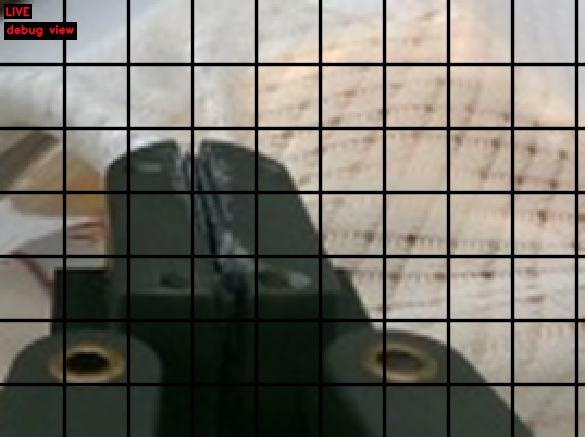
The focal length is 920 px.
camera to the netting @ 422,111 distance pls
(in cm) 22.9 cm
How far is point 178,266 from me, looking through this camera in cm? 8.3 cm
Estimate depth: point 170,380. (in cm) 8.0 cm
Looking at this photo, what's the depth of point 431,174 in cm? 21.8 cm
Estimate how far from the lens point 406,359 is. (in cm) 7.7 cm
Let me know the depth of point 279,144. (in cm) 22.4 cm
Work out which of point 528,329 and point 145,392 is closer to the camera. point 145,392
